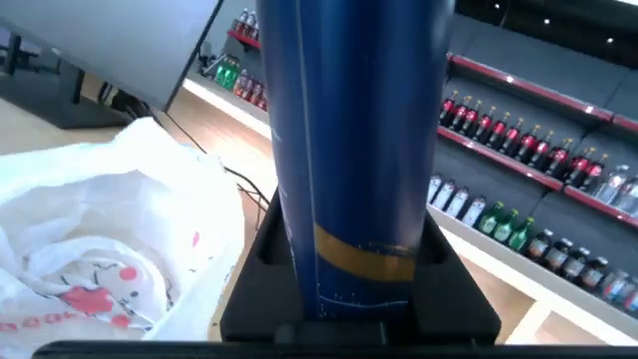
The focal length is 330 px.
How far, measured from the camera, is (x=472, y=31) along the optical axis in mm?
2057

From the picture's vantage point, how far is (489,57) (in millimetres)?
2006

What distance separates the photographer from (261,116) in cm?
60.8

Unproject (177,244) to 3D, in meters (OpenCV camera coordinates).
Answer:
(-0.146, 0.068, 0.342)

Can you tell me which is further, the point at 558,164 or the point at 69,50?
the point at 558,164

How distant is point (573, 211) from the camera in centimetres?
162.8

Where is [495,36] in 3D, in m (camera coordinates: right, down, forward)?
(1.108, -0.894, 1.996)

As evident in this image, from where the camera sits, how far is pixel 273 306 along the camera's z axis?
68mm

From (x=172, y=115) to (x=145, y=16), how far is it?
22.0cm

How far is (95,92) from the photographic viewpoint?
2.492 feet

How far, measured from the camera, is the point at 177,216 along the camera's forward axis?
345 mm

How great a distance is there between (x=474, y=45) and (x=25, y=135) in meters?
2.256

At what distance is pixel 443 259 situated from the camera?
80mm

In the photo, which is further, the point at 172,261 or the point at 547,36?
the point at 547,36

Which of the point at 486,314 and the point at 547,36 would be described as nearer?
the point at 486,314

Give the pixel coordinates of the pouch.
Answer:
[348,130]

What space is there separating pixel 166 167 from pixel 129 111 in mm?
599

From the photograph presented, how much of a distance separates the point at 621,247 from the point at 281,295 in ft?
6.879
